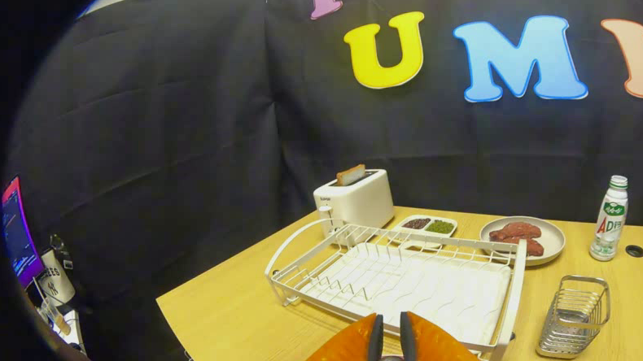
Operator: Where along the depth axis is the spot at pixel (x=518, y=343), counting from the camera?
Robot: Looks like 21.1 cm.
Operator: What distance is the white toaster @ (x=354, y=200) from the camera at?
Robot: Maybe 61.6 cm.
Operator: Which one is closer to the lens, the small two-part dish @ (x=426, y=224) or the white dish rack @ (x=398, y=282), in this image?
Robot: The white dish rack is closer to the camera.
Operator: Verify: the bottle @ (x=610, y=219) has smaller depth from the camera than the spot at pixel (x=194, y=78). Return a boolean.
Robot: true
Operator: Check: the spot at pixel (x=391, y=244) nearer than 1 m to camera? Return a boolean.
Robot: true
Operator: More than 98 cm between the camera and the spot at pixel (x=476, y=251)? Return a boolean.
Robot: false
